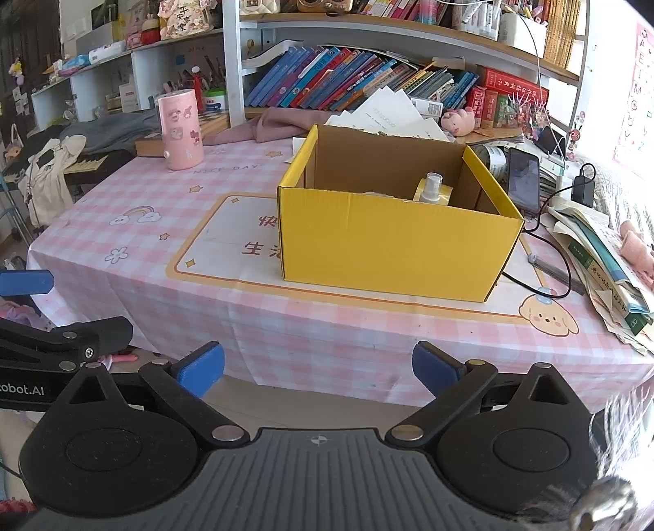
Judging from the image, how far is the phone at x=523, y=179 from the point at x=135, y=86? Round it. They're about 1.18 m apart.
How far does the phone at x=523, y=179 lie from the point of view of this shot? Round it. Close to 0.50 m.
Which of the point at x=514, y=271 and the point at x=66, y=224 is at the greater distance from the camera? The point at x=66, y=224, it's more distant.
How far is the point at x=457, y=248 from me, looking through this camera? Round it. Approximately 0.28 m.
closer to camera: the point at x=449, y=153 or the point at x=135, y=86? It looks like the point at x=449, y=153 is nearer.
